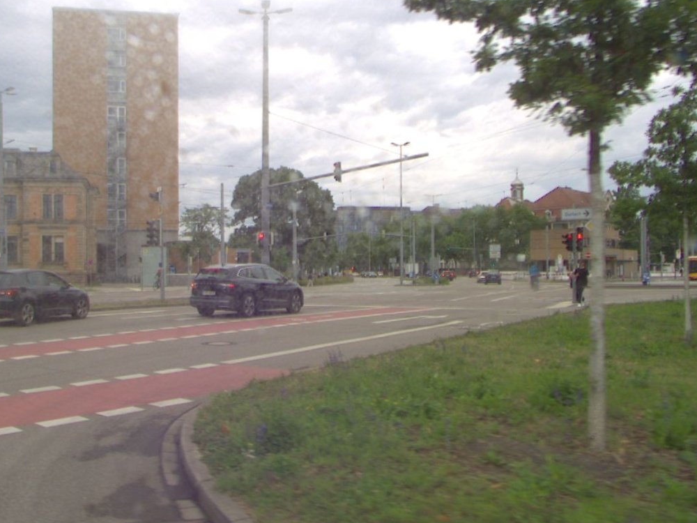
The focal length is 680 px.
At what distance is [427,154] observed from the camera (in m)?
29.9

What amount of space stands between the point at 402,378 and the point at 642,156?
783 centimetres

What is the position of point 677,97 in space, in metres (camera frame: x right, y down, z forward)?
(6.23, -3.04, 14.40)

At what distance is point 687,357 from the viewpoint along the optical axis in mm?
12312

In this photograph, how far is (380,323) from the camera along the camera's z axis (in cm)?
1931

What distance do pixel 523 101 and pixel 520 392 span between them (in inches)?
129

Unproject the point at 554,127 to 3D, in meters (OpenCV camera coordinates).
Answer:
(1.52, -0.97, 5.50)

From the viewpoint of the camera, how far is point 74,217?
67.3 meters

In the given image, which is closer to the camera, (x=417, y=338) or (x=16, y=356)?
(x=16, y=356)

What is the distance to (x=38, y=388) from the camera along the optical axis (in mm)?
8222

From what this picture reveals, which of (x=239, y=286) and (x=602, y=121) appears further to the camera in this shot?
(x=239, y=286)

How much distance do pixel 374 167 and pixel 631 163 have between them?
1674 centimetres

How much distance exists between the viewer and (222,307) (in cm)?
2006

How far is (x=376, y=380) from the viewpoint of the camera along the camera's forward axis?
880 cm

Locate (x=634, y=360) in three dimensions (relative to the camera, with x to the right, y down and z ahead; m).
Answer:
(4.48, 1.53, 11.81)

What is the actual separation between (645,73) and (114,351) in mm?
9565

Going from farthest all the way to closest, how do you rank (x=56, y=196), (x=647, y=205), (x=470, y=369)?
(x=56, y=196)
(x=647, y=205)
(x=470, y=369)

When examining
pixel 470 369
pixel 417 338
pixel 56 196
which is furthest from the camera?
pixel 56 196

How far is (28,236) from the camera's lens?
65794 mm

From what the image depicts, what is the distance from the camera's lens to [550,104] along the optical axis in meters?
5.55

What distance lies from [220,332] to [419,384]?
9.03 m

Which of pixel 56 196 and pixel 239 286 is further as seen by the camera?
pixel 56 196

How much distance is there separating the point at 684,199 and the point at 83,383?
11.6m
